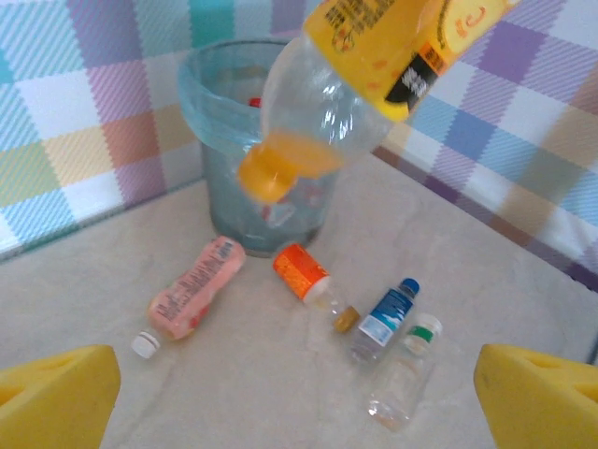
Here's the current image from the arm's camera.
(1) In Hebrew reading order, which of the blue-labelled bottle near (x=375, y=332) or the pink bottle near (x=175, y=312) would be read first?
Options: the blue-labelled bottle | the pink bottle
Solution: the blue-labelled bottle
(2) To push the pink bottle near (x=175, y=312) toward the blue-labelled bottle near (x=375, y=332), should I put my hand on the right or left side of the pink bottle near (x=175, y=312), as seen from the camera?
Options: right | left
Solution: left
